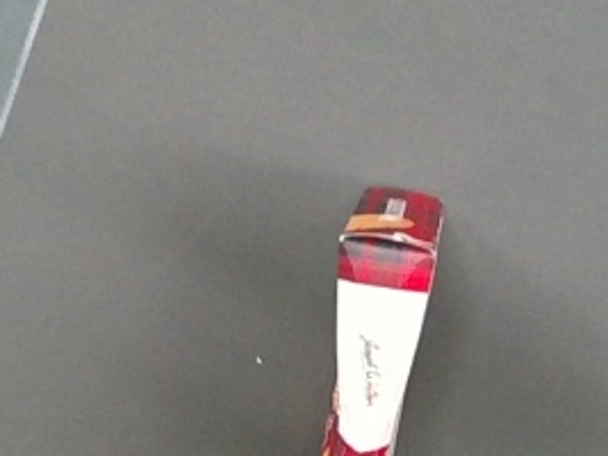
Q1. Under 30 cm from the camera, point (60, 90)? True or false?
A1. False.

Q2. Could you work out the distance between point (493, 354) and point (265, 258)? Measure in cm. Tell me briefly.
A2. The 3D distance between point (493, 354) and point (265, 258) comes to 13.5 cm.

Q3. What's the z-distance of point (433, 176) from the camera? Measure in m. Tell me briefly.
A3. The distance from the camera to point (433, 176) is 0.459 m.

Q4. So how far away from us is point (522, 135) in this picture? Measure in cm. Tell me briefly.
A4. The distance between the lens and point (522, 135) is 44.6 cm.

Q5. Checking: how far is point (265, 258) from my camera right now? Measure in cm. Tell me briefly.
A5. The range from the camera to point (265, 258) is 48.7 cm.

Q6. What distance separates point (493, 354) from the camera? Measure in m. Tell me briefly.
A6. From the viewpoint of this photo, point (493, 354) is 0.473 m away.

